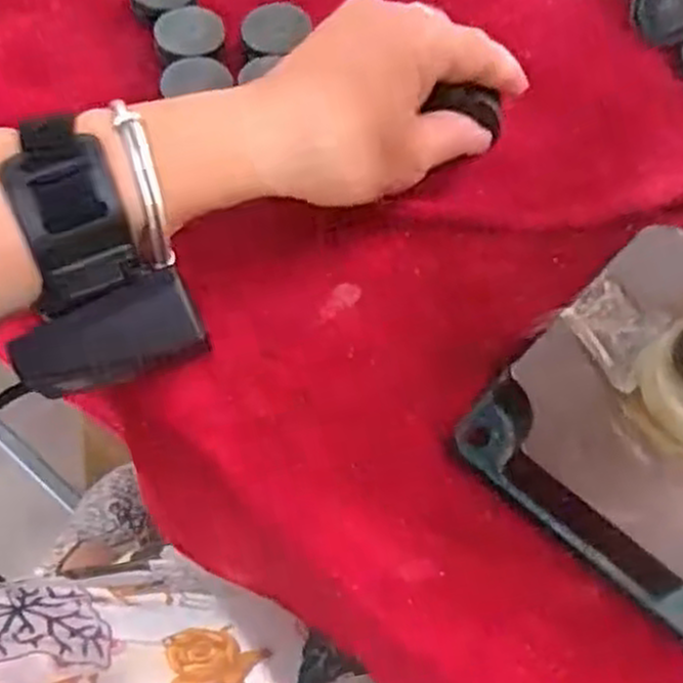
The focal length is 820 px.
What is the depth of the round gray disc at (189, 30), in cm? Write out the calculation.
Endpoints: (152, 34), (225, 34)
Real size ≈ 3.5 cm
Size in pixels = 225 − 152 = 73 px
Depth = focal length × real size ÷ size in pixels = 820 × 3.5 ÷ 73 = 39.3 cm
